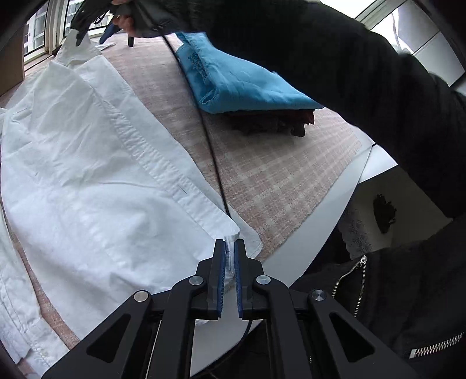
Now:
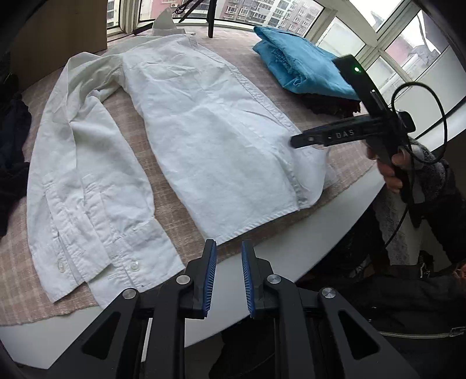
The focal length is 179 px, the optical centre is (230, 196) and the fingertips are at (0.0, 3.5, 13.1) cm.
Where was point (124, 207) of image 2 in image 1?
[22, 302]
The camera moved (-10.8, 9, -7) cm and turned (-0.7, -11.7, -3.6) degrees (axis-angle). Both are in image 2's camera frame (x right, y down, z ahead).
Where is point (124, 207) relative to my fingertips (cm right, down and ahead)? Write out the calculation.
Same point in image 1: (22, 302)
Lens distortion: too large to triangulate
Estimated depth ~ 17.2 cm
Right of the camera ~ -11.7 cm
Down from the camera ~ 1.2 cm
Offset = (right, down, depth) - fingertips = (-11.7, 1.2, 17.2) - (0.0, 3.5, 13.1) = (-11.7, -2.3, 4.1) cm
Between the fingers? no
